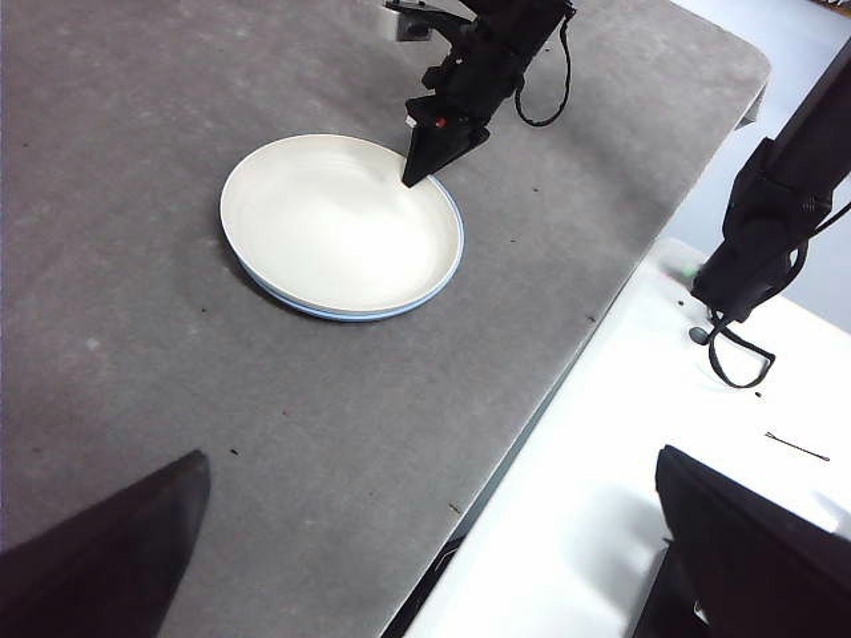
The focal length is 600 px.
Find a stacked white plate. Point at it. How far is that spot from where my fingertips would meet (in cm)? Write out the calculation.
Where the fingertips would meet: at (440, 464), depth: about 12.3 cm
Stacked white plate: at (334, 219), depth: about 54.5 cm
Ahead = object depth - fingertip depth = 54.5 - 12.3 = 42.2 cm
Right of the fingertips: about -9.2 cm
Down from the fingertips: about -12.0 cm
Total distance = sqrt(ahead^2 + right^2 + down^2) = sqrt(42.2^2 + (-9.2)^2 + (-12.0)^2) = 44.8 cm
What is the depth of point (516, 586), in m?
0.406
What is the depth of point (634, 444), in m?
0.482
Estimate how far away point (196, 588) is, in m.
0.371
